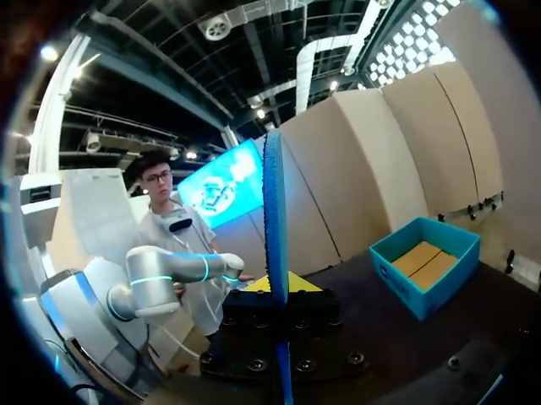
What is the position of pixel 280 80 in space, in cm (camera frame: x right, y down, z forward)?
(-7.2, -459.0, 523.8)

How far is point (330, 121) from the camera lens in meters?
1.501

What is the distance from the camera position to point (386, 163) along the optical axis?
4.974 ft

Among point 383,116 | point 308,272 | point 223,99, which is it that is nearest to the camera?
point 383,116

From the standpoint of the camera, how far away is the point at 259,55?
360.7 centimetres

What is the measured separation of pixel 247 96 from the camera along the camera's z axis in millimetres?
5487

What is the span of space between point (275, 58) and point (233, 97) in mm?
2178

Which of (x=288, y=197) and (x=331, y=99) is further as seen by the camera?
(x=288, y=197)

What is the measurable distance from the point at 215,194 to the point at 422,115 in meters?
2.366

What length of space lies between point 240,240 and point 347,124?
5.950 ft

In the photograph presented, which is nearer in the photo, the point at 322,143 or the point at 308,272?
the point at 322,143

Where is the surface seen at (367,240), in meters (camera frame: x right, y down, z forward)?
(0.930, 0.364, 1.771)

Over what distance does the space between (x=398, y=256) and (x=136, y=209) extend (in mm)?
3277

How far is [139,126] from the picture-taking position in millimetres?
3684

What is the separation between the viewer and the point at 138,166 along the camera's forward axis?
638 millimetres

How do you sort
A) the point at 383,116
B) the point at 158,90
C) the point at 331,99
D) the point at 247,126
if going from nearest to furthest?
the point at 331,99 → the point at 383,116 → the point at 158,90 → the point at 247,126

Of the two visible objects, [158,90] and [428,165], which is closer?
[428,165]

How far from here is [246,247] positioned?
2.229 m

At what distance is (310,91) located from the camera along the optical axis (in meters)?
5.929

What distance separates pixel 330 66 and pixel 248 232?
6787 mm

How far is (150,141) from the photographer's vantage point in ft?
15.207

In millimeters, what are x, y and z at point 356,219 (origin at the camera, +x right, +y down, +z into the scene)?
(777, 127, 1756)

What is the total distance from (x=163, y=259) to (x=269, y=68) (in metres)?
6.374
